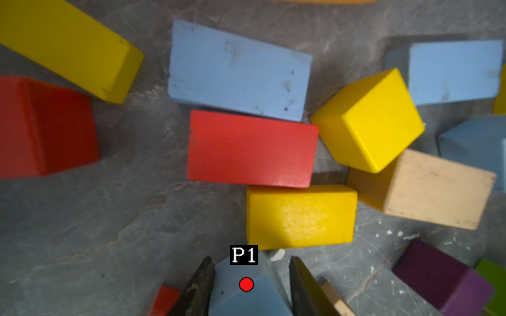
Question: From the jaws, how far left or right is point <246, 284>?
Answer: Left 2 mm.

